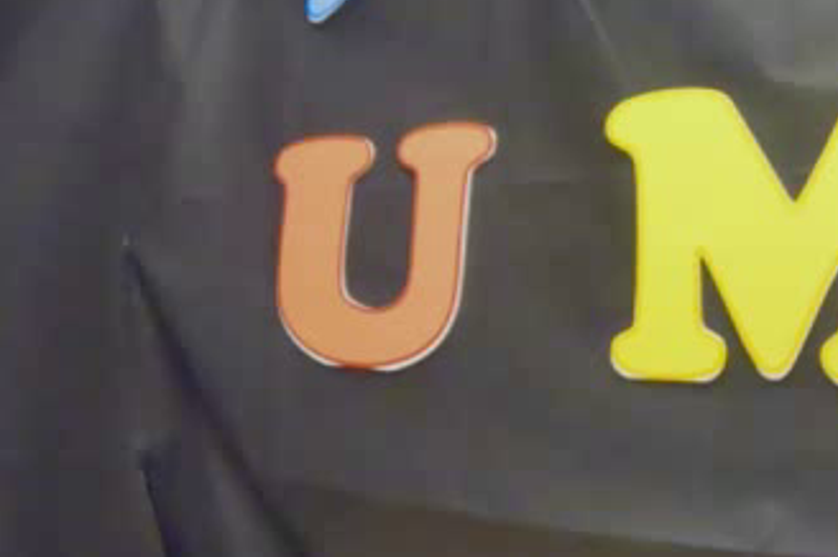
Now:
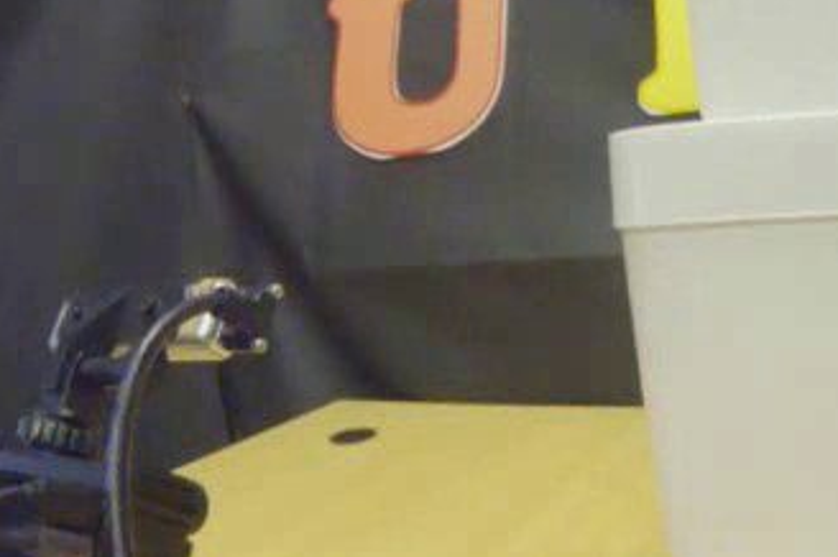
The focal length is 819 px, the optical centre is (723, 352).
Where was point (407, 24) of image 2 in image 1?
[359, 206]
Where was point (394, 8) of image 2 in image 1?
[345, 182]
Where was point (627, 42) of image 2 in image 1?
[604, 279]
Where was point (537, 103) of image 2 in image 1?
[499, 335]
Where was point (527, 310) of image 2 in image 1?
[479, 555]
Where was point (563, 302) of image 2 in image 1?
[517, 555]
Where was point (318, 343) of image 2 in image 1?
[267, 545]
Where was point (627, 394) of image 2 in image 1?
out of view
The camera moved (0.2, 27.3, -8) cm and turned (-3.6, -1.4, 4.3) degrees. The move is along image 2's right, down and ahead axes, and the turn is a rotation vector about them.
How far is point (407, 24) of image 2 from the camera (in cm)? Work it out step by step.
In image 1: (359, 206)
Lens distortion: too large to triangulate
Estimated depth ≈ 92.6 cm
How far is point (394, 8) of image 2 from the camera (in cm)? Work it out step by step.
In image 1: (345, 182)
Lens distortion: too large to triangulate
Estimated depth ≈ 92.7 cm
